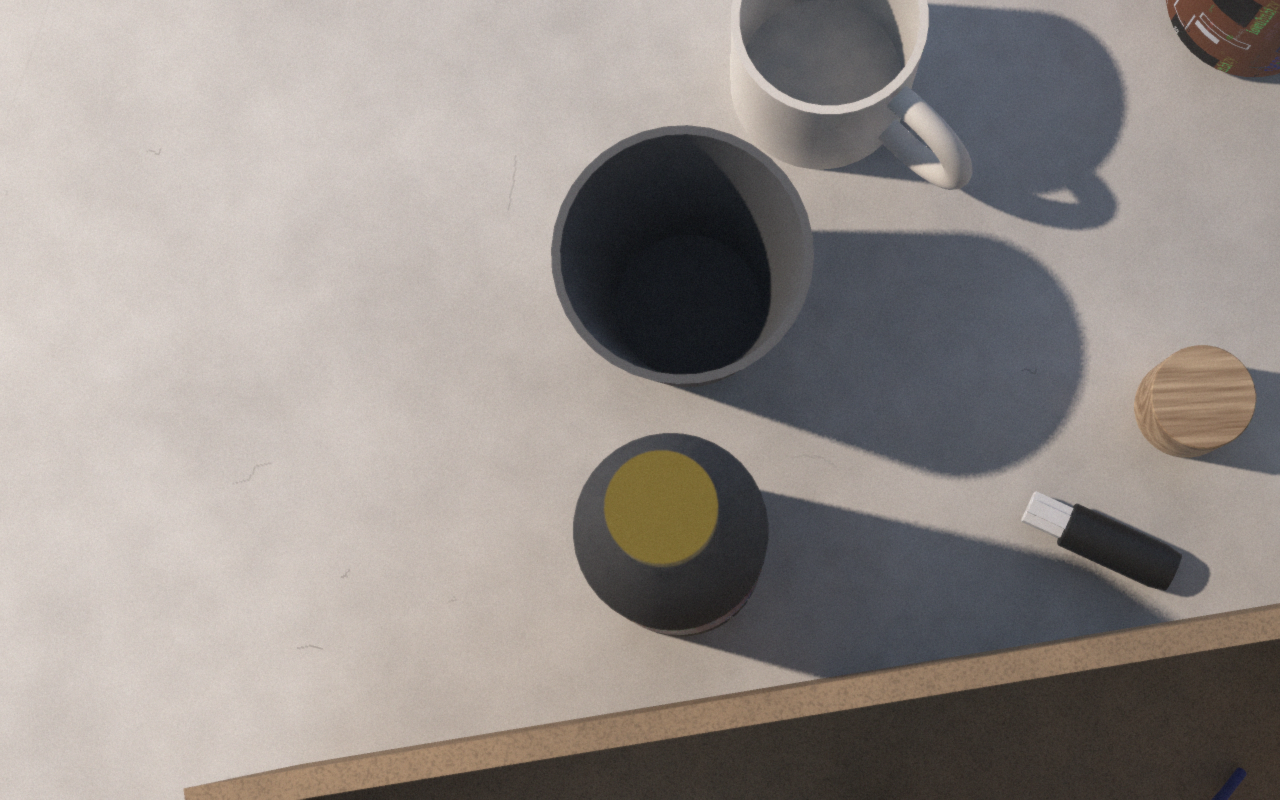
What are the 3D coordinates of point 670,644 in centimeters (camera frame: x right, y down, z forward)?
(1.1, 9.0, 79.5)

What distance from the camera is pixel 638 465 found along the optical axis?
0.572m

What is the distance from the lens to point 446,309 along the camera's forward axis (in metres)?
0.814

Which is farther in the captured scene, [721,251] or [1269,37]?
[721,251]

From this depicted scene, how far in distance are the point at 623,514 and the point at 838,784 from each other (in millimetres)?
251

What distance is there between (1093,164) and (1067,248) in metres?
0.034

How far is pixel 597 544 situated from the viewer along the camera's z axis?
25.18 inches

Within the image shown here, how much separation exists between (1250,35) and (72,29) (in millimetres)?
440

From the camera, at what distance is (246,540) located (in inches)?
31.75

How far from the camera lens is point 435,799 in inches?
31.04

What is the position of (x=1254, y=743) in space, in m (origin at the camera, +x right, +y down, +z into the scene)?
(0.221, 0.124, 0.779)

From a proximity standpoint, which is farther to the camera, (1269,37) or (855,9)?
(855,9)

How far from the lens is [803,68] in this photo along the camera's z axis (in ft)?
2.678

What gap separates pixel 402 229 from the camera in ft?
2.686

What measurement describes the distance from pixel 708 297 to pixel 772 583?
10.9 centimetres

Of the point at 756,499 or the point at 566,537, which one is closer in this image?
the point at 756,499

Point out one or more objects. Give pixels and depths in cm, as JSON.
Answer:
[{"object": "mug", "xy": [839, 72], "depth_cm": 81.5}, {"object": "bottle", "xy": [671, 533], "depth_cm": 56.9}]

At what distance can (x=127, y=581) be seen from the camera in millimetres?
806
